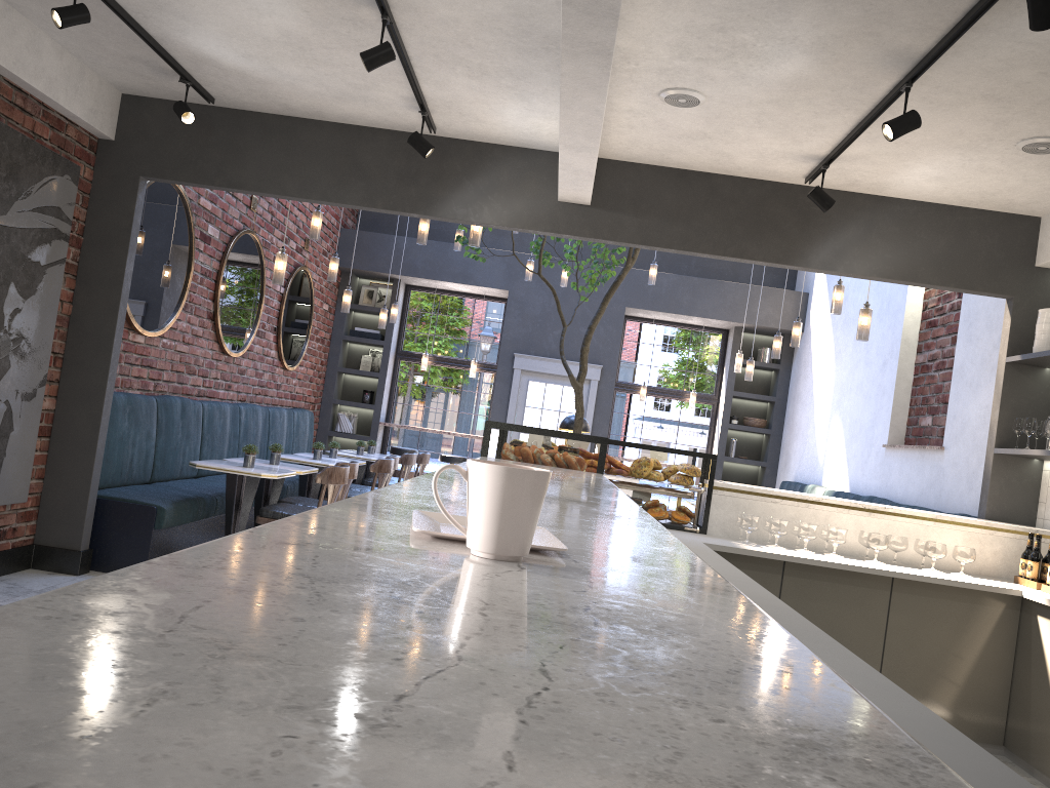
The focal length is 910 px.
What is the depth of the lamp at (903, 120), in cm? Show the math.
Edge pixels: (910, 87), (882, 134)
Actual size ≈ 23.0 cm
Size in the image = √((910 − 882)² + (134 − 87)²) = 55 px
Depth = focal length × actual size / size in the image = 910 × 23.0 / 55 = 380.5 cm
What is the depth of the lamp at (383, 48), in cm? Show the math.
Edge pixels: (383, 17), (394, 60)
Actual size ≈ 19.3 cm
Size in the image = √((394 − 383)² + (60 − 17)²) = 44 px
Depth = focal length × actual size / size in the image = 910 × 19.3 / 44 = 399.2 cm
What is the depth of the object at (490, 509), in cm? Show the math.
Edge pixels: (412, 528), (552, 534)
Actual size ≈ 16.2 cm
Size in the image = √((552 − 412)² + (534 − 528)²) = 140 px
Depth = focal length × actual size / size in the image = 910 × 16.2 / 140 = 105.3 cm
